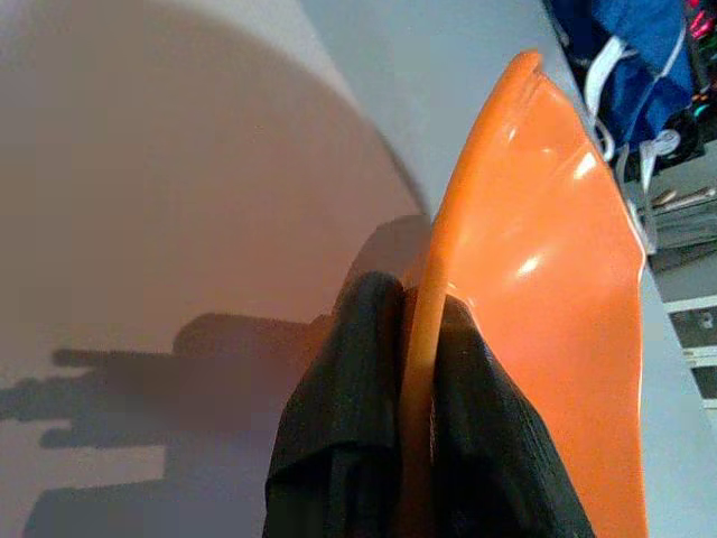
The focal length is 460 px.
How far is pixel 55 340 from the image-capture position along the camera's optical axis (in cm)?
9.0

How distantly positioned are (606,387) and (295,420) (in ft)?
0.59

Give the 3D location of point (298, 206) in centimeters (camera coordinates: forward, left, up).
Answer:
(14.5, 2.0, 2.0)

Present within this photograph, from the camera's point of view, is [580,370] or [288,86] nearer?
[288,86]

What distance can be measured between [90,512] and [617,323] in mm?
201

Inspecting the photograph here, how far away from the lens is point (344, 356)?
0.07 m

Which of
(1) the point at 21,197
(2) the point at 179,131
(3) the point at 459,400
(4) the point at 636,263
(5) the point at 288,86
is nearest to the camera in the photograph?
(3) the point at 459,400

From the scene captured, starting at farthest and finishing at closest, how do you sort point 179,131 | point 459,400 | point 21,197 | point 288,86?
point 288,86, point 179,131, point 21,197, point 459,400

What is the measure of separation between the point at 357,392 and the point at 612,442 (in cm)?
17.7

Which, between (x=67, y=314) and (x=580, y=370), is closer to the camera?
(x=67, y=314)

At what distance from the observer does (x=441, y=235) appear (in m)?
0.08

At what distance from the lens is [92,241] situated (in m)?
0.10

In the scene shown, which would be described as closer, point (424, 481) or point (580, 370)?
point (424, 481)

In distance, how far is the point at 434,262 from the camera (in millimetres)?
74

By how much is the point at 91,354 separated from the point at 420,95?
186mm

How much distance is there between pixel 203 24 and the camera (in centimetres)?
13.5

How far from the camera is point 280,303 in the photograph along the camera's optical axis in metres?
0.13

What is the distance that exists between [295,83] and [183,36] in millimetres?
41

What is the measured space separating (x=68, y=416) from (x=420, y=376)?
72 mm

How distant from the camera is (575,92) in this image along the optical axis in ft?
1.53

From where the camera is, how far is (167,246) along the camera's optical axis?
11.0cm

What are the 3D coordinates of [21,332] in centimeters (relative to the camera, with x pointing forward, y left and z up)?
(8.6, 6.6, -1.2)

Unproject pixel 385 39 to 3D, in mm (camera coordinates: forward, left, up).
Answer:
(211, -11, 107)
